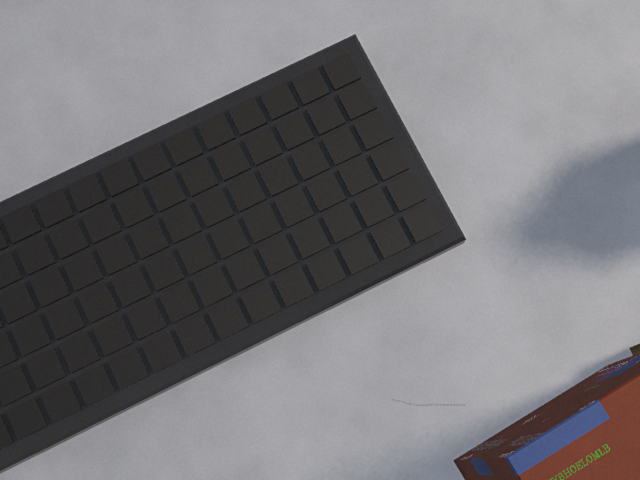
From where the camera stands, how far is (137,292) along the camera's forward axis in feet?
1.85

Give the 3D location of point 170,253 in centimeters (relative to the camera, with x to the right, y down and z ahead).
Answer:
(-7.9, 0.7, 56.9)

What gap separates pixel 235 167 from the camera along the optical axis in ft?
1.90

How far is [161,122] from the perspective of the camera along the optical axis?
602 millimetres

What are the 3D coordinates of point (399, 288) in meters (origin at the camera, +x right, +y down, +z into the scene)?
(0.043, 0.026, 0.582)

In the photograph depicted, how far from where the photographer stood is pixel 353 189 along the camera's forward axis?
576mm

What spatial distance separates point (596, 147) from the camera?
598mm

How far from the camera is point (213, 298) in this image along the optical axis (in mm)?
564

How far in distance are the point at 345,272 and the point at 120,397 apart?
13.3cm

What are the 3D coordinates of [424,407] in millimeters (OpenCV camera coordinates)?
(55, 88, 569)

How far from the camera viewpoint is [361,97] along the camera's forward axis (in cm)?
58.7

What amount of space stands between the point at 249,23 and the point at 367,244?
148mm

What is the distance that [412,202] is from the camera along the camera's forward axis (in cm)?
57.5

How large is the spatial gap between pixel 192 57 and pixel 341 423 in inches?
8.64

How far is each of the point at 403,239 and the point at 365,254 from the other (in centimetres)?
2.2

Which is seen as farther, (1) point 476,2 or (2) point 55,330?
(1) point 476,2

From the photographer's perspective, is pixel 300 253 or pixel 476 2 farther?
pixel 476 2

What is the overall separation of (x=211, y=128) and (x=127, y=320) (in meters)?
0.11

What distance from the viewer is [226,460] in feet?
1.85

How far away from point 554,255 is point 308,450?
168mm
